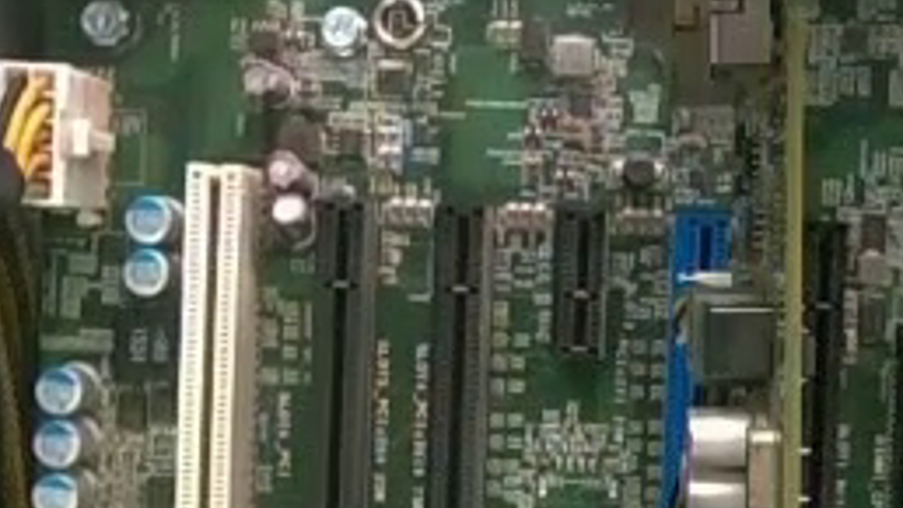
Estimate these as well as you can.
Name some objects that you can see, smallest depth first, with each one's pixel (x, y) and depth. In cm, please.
- blue capacitor: [75, 387]; 23.4 cm
- black PCI Express slot: [579, 232]; 23.5 cm
- blue capacitor: [152, 218]; 23.6 cm

